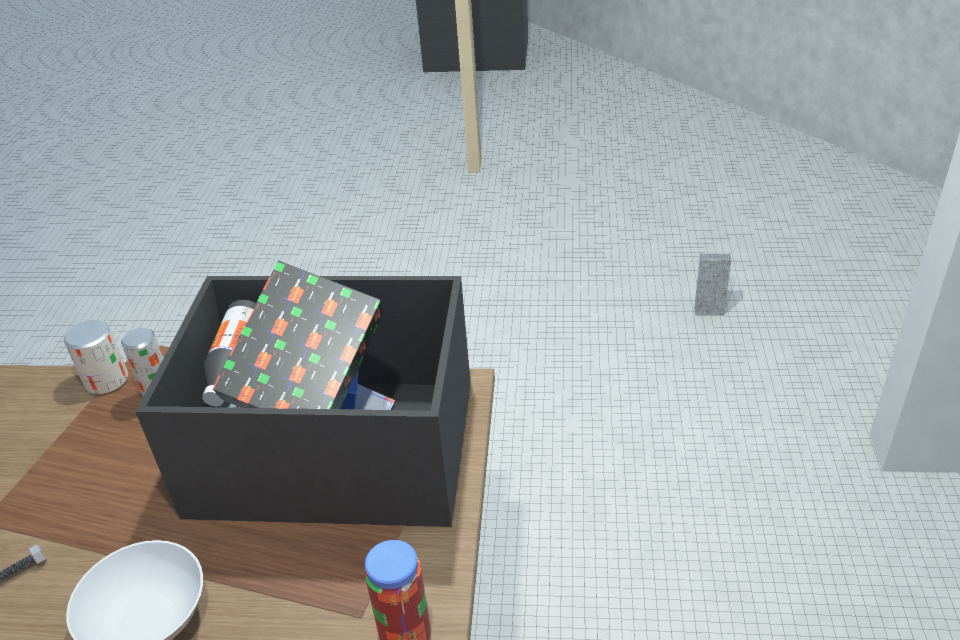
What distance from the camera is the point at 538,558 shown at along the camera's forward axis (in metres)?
2.131

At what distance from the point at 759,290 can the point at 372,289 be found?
1.800m

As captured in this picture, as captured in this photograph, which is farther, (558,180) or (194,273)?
(558,180)

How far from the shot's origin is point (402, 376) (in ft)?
4.956

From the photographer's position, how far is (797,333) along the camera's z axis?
8.843 feet

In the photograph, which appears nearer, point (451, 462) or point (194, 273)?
point (451, 462)

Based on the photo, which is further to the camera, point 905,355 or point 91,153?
point 91,153

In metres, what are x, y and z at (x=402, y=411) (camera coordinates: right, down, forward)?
(-0.099, 0.117, 1.162)

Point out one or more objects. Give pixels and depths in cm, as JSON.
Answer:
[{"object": "can", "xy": [96, 356], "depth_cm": 150.1}]

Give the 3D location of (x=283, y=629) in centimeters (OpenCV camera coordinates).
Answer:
(-25.4, 40.1, 117.9)

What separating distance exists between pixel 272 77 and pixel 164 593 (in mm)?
3541

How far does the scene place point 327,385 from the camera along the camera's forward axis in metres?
1.231

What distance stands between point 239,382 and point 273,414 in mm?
89

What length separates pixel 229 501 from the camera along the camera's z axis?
4.245 ft

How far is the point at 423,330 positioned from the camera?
1.444m

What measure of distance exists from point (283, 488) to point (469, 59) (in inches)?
91.22

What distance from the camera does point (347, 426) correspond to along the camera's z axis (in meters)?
1.176

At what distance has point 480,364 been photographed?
267.2 centimetres
